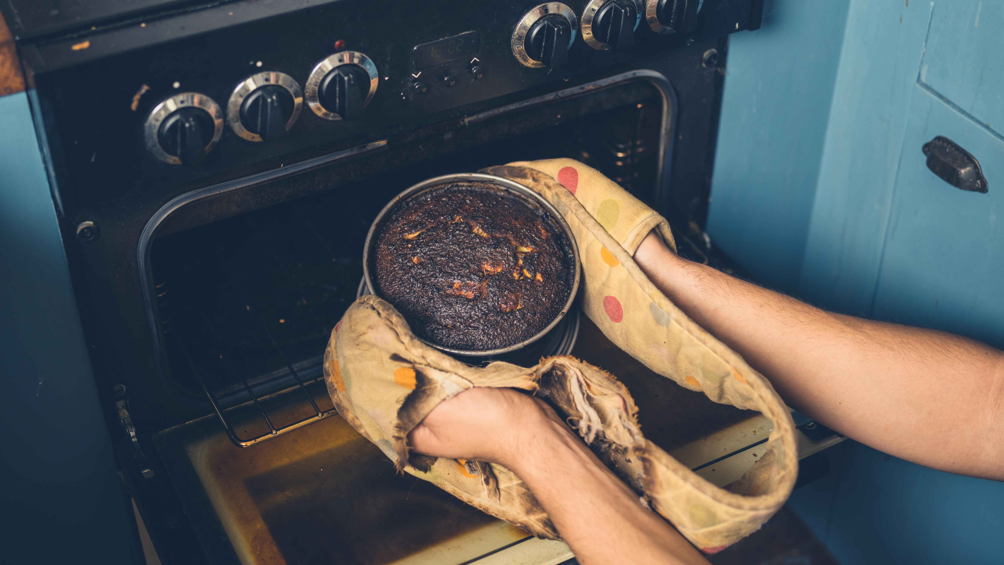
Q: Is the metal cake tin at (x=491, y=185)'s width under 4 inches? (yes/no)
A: No.
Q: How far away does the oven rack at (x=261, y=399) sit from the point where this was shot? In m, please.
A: 1.146
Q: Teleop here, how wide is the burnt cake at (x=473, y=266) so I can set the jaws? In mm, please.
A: 202
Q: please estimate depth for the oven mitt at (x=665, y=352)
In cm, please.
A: 100.9
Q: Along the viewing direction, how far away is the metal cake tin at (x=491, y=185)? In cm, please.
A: 111.0
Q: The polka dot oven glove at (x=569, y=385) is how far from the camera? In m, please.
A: 0.975
